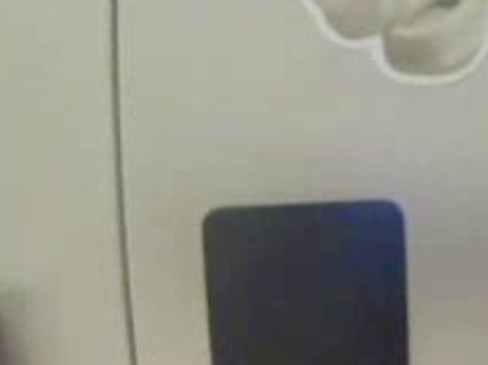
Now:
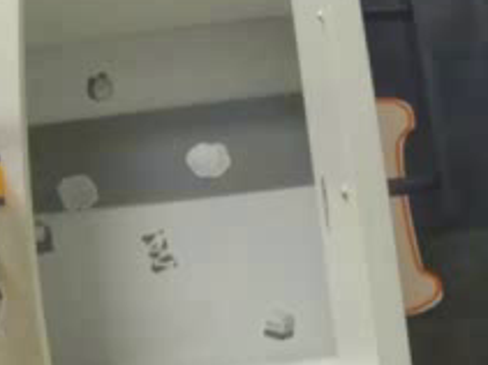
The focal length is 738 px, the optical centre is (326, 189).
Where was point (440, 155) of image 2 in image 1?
out of view
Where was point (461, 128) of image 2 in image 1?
out of view
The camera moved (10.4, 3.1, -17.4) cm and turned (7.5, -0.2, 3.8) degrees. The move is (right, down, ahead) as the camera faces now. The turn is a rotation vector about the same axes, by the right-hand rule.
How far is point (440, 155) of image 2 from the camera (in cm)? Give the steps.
Match in image 1: out of view, so can't triangulate
Depth by eye ≈ 38.6 cm
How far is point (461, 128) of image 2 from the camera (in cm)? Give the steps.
Match in image 1: out of view, so can't triangulate
Depth by eye ≈ 38.7 cm
